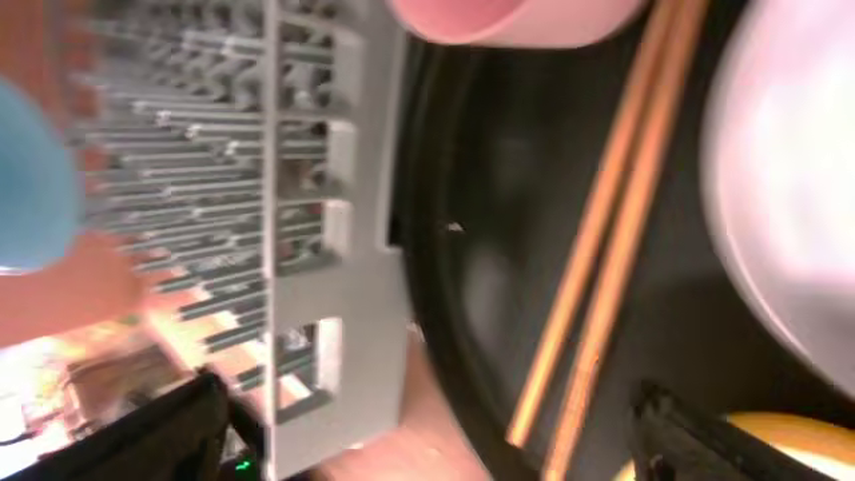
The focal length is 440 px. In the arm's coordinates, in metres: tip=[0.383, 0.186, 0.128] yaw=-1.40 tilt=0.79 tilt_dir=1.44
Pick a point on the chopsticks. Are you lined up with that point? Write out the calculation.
Chopsticks: pixel (616, 257)
Going straight down, the gripper lands at: (636, 274)
Offset right in the image ≈ -0.007 m
Offset up in the image ≈ 0.007 m
Image right, in the arm's axes = (cos(yaw), sin(yaw)) = (cos(-1.40), sin(-1.40)) = (0.170, -0.985)
Image up, in the arm's axes = (-sin(yaw), cos(yaw)) = (0.985, 0.170)
Move = offset right × image right + offset up × image up = -0.007 × (0.170, -0.985) + 0.007 × (0.985, 0.170) = (0.006, 0.008) m
Goal = tip + move = (0.383, 0.186) + (0.006, 0.008) = (0.389, 0.194) m
Distance to move = √(0.006² + 0.008²) = 0.010 m
Lined up (within 0.02 m)? 0.010 < 0.02, so yes
